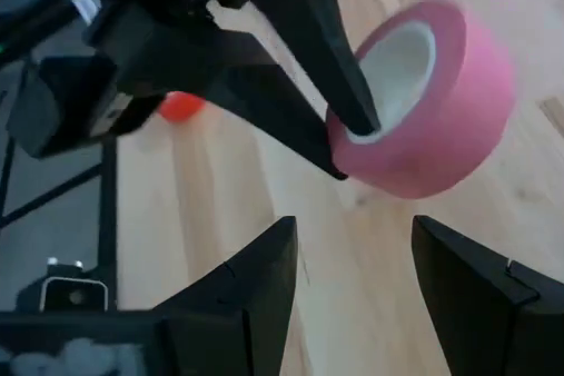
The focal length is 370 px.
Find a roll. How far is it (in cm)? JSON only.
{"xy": [436, 98], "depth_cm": 10.0}
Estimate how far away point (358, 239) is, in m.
0.219
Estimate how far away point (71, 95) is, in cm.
12.8
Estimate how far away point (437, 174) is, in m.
0.109
